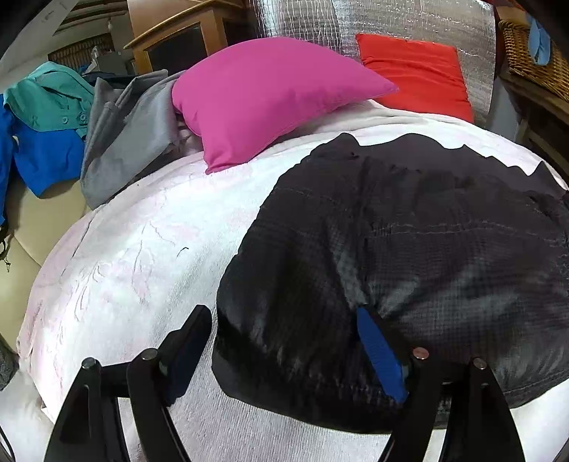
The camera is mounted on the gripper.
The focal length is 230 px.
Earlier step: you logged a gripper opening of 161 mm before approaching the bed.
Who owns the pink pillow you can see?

Can't tell from the photo.

In three-dimensional space, how far apart are the red pillow seen at x=416, y=74 and the pink pillow seen at x=267, y=92? In cm, please. Just the number.

59.3

What's the distance from my viewpoint to the red pillow seen at x=416, y=74? In cm, please. Just the number.

53.1

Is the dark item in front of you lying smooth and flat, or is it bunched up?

It is bunched up and wrinkled on the bed.

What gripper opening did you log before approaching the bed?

161 mm

distance the large dark quilted garment seen at x=412, y=234 and the white blanket seen at x=152, y=252
In cm, please. Just the number.

26.3

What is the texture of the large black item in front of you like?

Puckered, with stitched lines

